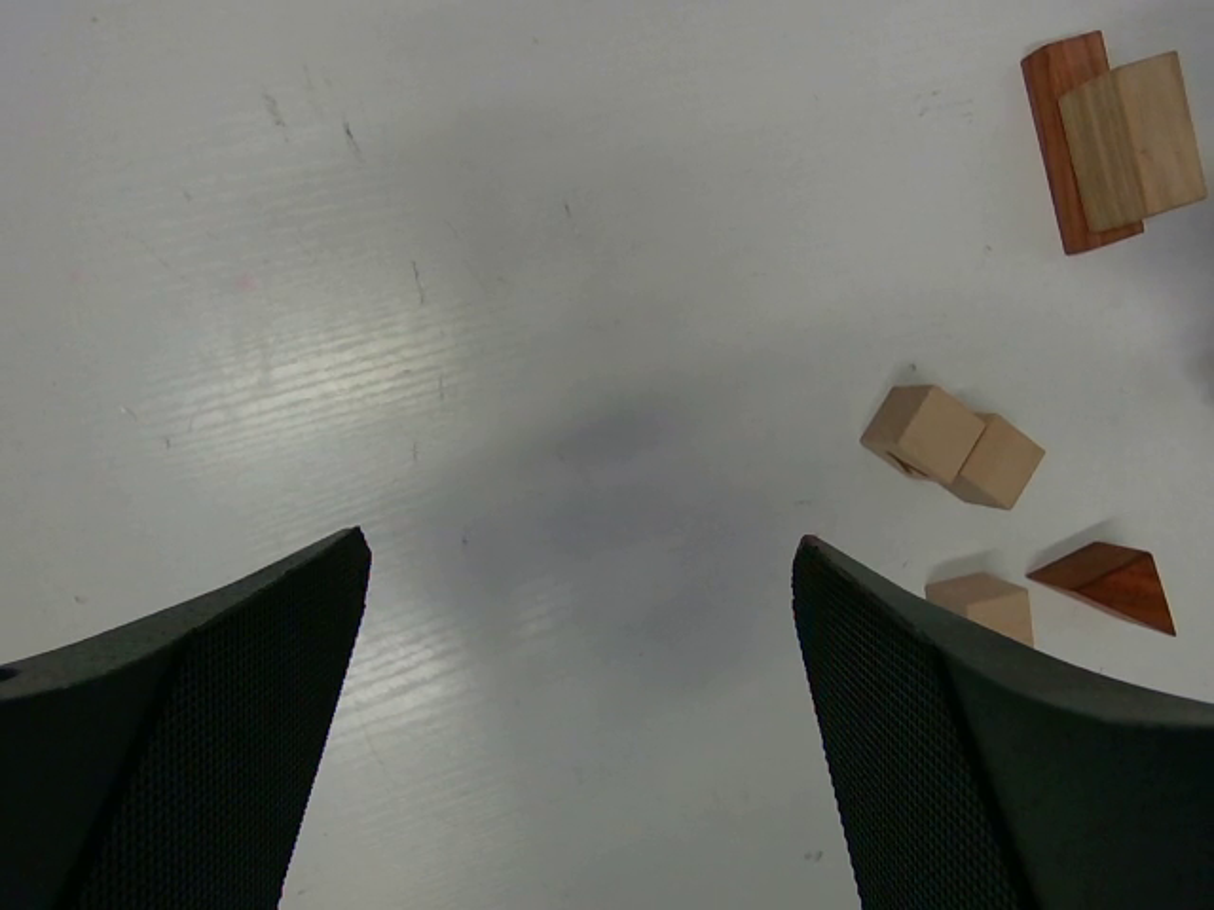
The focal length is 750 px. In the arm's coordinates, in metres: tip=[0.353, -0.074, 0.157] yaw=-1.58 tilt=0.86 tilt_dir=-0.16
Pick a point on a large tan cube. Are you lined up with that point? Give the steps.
Large tan cube: pixel (996, 473)
Spot straight below the gripper: (527, 492)
Error right in the image ≈ 0.190 m
Error up in the image ≈ 0.010 m
Image right, in the arm's axes = (cos(yaw), sin(yaw)) = (cos(-1.58), sin(-1.58)) = (-0.009, -1.000)
Image up, in the arm's axes = (-sin(yaw), cos(yaw)) = (1.000, -0.009)
Move = error right × image right + error up × image up = 0.190 × (-0.009, -1.000) + 0.010 × (1.000, -0.009) = (0.008, -0.190) m
Goal = tip + move = (0.353, -0.074) + (0.008, -0.190) = (0.361, -0.264) m
Length of the move = √(0.008² + (-0.190)²) = 0.190 m
Lined up (within 0.02 m)? 0.190 ≥ 0.02, so no
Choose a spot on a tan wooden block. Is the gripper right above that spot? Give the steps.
Tan wooden block: pixel (920, 431)
Spot straight below the gripper: (527, 492)
Error right in the image ≈ 0.154 m
Error up in the image ≈ 0.026 m
Image right, in the arm's axes = (cos(yaw), sin(yaw)) = (cos(-1.58), sin(-1.58)) = (-0.009, -1.000)
Image up, in the arm's axes = (-sin(yaw), cos(yaw)) = (1.000, -0.009)
Move = error right × image right + error up × image up = 0.154 × (-0.009, -1.000) + 0.026 × (1.000, -0.009) = (0.025, -0.154) m
Goal = tip + move = (0.353, -0.074) + (0.025, -0.154) = (0.378, -0.228) m
Length of the move = √(0.025² + (-0.154)²) = 0.156 m
Lined up (within 0.02 m)? 0.156 ≥ 0.02, so no
